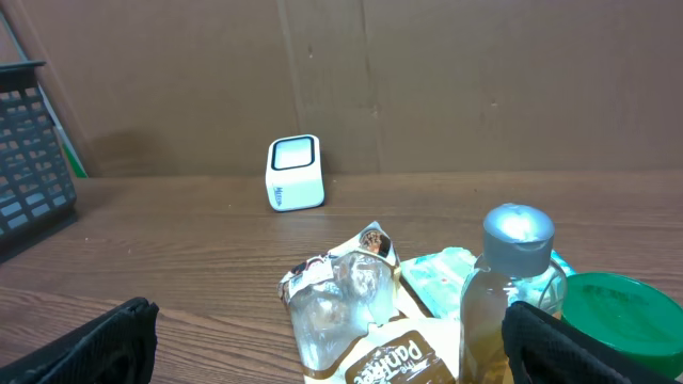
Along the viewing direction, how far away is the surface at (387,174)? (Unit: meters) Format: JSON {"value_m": 0.627}
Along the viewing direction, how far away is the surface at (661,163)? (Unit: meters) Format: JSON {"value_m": 0.499}
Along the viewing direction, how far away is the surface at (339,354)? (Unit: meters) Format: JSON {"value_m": 0.267}
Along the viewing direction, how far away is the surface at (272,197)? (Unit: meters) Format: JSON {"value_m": 0.546}
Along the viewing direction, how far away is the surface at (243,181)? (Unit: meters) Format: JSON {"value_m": 0.704}
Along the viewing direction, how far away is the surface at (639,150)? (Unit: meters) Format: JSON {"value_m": 0.500}
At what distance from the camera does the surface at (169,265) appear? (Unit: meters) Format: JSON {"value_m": 0.468}
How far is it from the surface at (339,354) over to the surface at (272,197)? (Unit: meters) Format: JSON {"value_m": 0.320}
